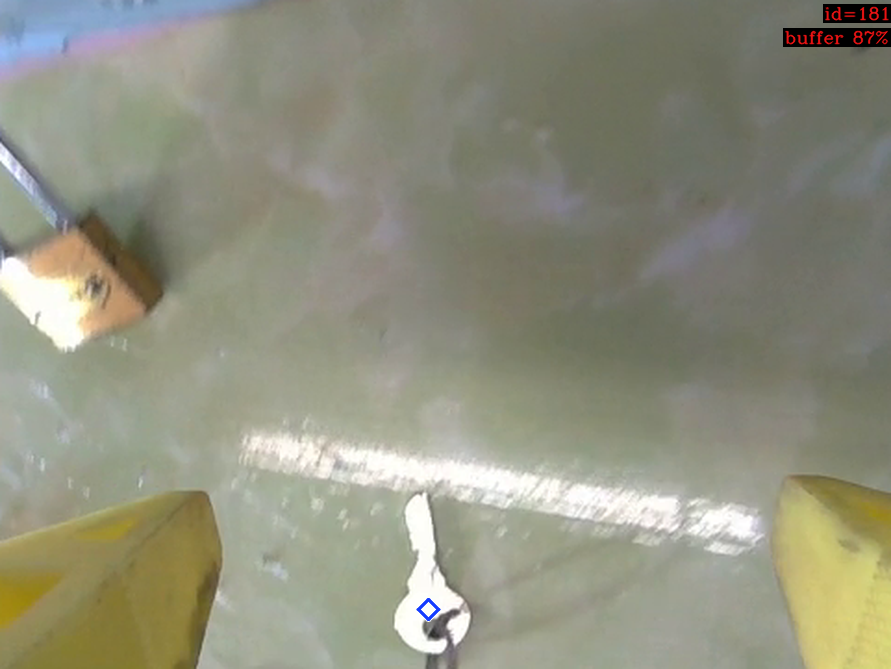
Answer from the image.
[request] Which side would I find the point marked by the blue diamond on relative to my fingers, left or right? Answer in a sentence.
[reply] Relative to the gripper, the point marked by the blue diamond is on the left.
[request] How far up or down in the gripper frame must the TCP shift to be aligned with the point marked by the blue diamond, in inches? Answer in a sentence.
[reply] Looking through the wrist camera, the vertical separation between the gripper's forward line and the point marked by the blue diamond is 2.7 inches down.
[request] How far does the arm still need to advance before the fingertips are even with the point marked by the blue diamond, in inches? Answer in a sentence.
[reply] The gripper's remaining advance to be level with the point marked by the blue diamond is 1.6 inches.
